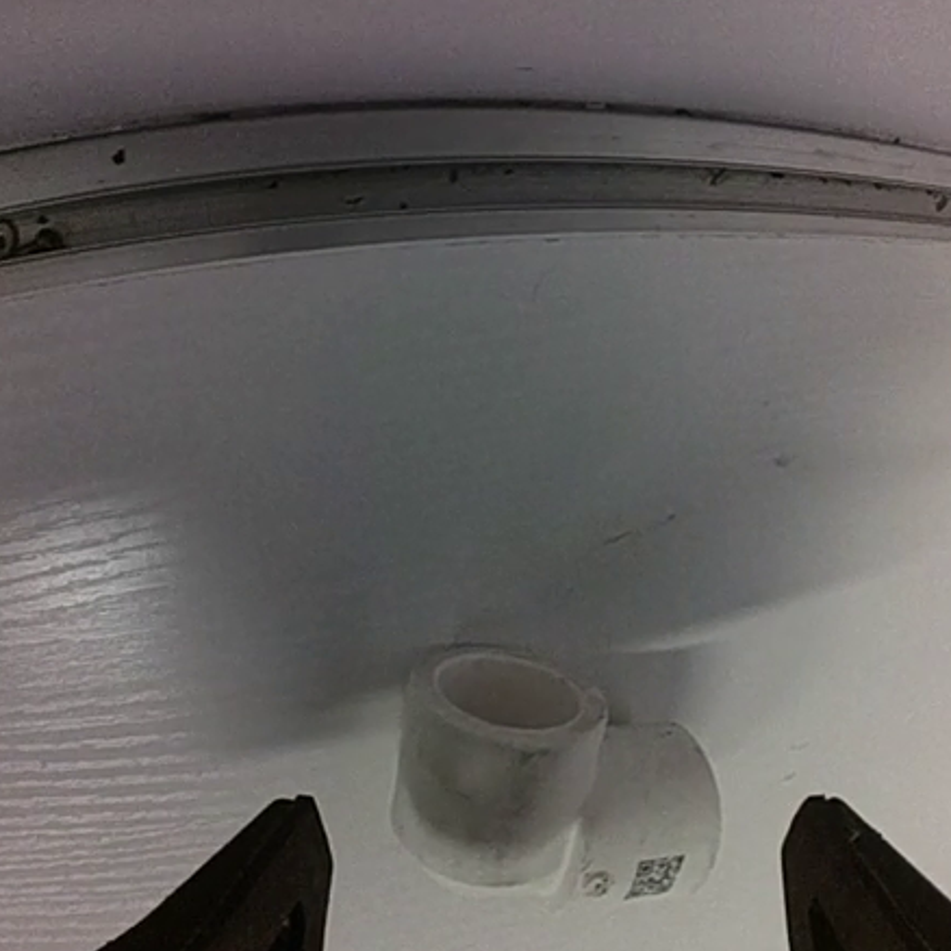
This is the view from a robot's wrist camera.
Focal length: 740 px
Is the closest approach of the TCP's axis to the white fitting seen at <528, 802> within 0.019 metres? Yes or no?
yes

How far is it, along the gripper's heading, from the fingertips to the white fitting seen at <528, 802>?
1.0 centimetres

